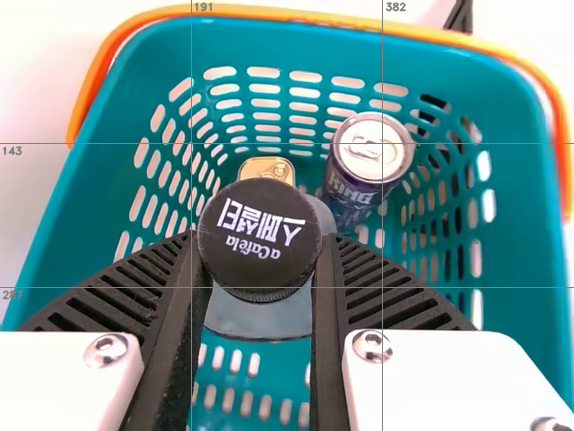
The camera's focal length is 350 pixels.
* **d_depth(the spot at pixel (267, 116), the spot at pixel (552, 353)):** 17.2 cm
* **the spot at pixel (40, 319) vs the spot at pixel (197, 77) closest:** The spot at pixel (40, 319)
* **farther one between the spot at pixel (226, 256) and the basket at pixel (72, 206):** The basket at pixel (72, 206)
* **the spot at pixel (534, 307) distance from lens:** 17.0 cm
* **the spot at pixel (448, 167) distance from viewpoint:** 28.0 cm
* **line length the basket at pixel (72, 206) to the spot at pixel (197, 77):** 14.2 cm
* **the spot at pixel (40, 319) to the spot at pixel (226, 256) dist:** 4.8 cm
